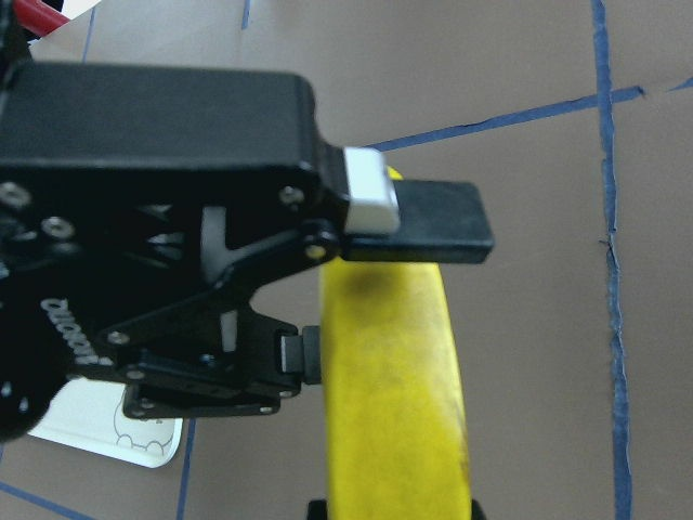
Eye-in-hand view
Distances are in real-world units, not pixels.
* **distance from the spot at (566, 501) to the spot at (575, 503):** 0.5 cm
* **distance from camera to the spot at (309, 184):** 10.5 cm
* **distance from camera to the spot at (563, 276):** 35.5 cm
